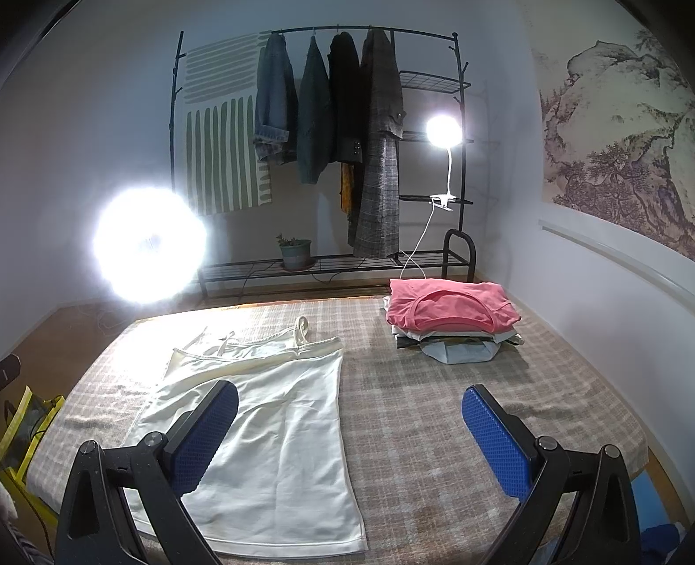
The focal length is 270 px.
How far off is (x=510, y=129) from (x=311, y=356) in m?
1.542

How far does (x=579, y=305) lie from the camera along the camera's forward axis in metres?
0.833

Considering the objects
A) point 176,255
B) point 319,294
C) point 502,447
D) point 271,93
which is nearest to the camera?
point 502,447

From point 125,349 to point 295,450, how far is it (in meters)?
0.563

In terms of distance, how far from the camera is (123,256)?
1.791ft

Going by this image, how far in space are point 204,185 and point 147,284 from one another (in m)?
0.636

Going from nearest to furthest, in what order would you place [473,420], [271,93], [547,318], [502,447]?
[502,447], [473,420], [271,93], [547,318]

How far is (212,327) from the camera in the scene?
1.984ft

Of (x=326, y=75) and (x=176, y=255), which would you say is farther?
(x=326, y=75)

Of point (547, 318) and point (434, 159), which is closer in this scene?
point (547, 318)

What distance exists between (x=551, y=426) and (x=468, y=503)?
19.4 cm

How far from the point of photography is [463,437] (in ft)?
0.983

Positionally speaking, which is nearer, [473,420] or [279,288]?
[473,420]

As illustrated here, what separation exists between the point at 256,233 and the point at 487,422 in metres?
1.656

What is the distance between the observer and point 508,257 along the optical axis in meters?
1.386

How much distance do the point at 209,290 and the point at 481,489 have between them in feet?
5.431

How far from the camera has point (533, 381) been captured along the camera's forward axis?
38.6cm

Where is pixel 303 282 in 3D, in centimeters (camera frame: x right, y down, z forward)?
(-25.9, 0.2, 159.5)

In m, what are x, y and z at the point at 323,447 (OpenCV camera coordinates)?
(-0.031, 0.209, 0.300)

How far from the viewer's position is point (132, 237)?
0.552 m

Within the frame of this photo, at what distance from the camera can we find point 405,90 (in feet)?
4.285

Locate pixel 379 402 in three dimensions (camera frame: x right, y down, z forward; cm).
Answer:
(4.9, 18.0, 38.1)

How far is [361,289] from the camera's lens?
1519 mm
